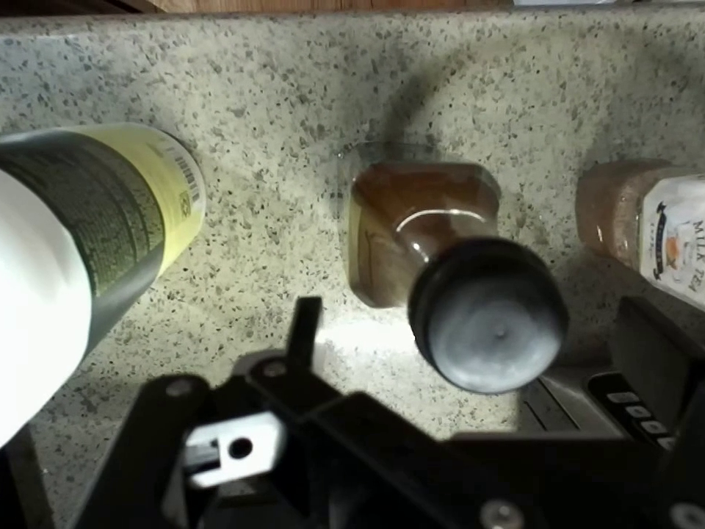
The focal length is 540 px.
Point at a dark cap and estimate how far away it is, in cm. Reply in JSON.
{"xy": [487, 313], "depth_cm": 14.0}
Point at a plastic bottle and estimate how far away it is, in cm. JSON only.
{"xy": [50, 215], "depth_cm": 14.6}
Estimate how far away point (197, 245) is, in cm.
33.9
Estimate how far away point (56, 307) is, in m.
0.140
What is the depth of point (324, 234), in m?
0.345
